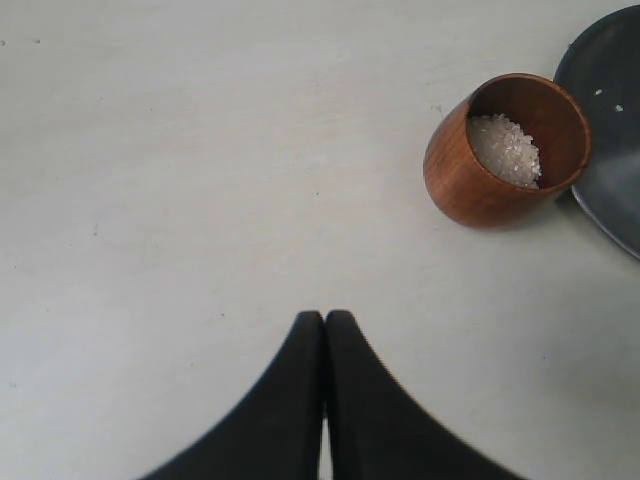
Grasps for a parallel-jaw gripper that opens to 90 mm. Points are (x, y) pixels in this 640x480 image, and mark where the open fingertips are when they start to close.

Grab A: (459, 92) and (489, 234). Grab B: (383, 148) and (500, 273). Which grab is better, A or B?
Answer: A

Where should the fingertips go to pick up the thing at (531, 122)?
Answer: [[421, 131], [523, 233]]

